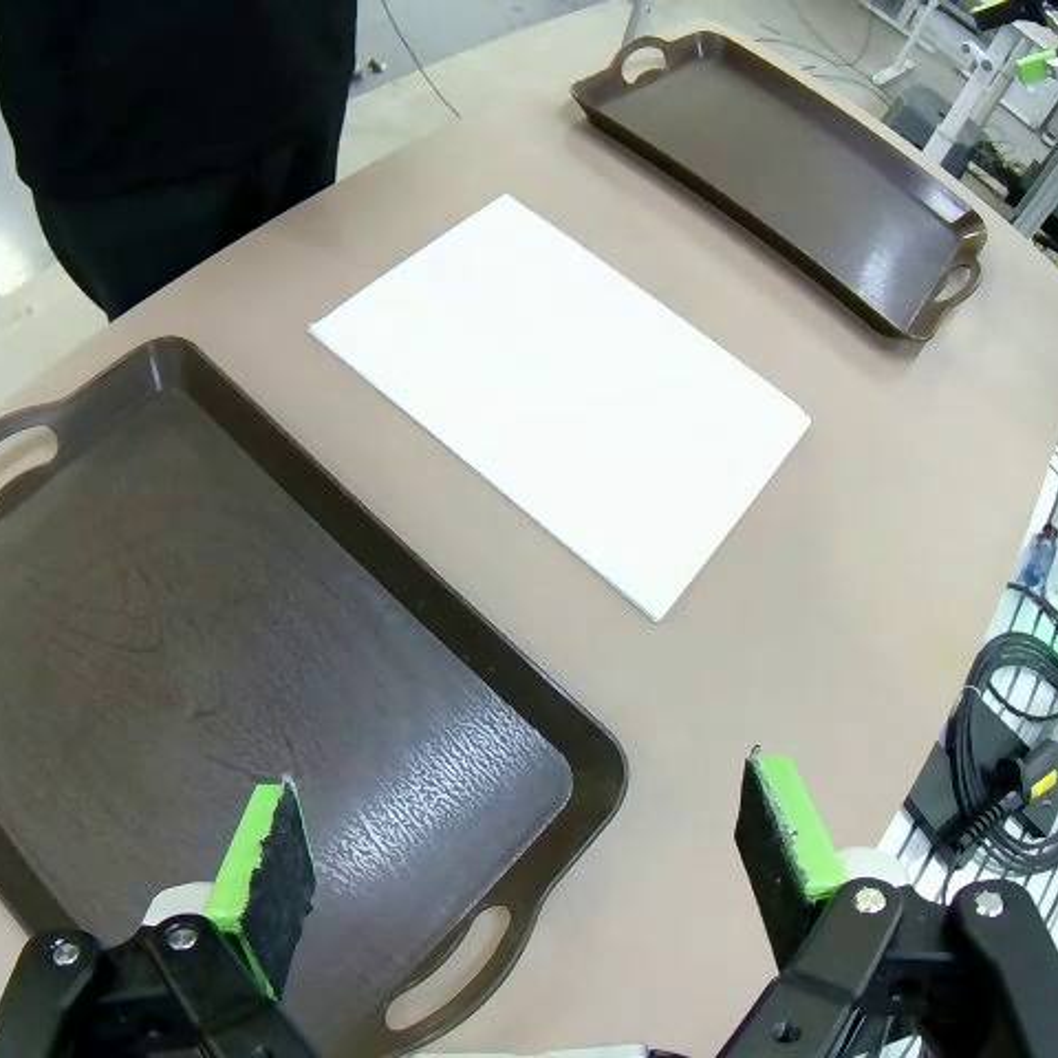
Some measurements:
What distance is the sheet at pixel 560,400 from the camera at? 52.3 cm
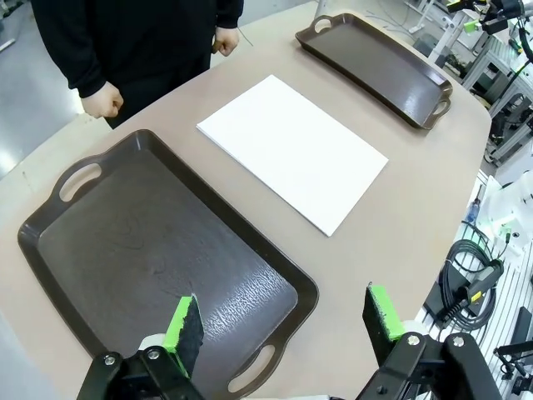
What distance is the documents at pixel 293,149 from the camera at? 52.8 cm
